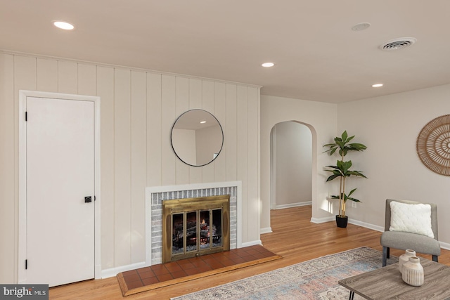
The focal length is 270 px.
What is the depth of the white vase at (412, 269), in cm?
215.2
